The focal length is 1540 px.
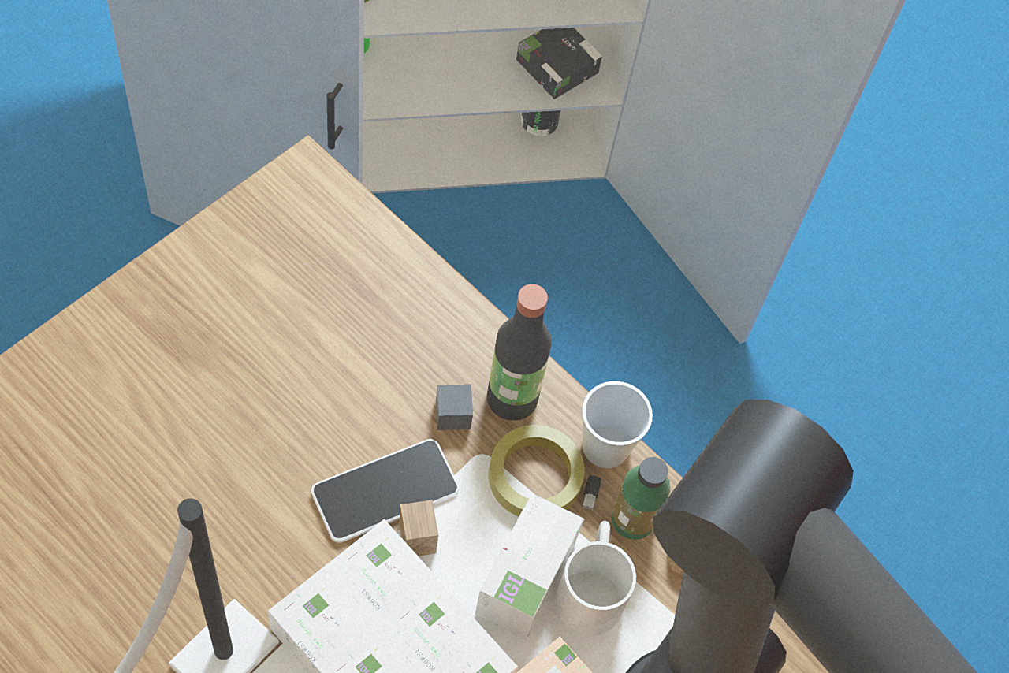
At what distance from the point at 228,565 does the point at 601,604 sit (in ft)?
1.323

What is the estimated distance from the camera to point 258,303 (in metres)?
1.813

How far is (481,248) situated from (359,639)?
1278mm

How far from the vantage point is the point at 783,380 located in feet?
8.779

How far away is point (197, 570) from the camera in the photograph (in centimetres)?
136.1

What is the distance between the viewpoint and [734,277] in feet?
8.546

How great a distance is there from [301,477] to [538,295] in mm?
352

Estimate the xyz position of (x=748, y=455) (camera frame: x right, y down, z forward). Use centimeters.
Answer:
(17.9, 8.8, 113.1)

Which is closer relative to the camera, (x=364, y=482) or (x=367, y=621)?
(x=367, y=621)

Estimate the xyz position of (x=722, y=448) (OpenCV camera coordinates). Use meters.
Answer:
(0.162, 0.084, 1.148)

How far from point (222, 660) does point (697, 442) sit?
1.196m

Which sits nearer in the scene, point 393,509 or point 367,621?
point 367,621

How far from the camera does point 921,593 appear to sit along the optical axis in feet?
8.227

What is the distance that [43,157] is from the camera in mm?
2765

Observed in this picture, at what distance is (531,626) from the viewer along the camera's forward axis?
161.4cm

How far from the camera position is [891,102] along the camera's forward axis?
2.994 m
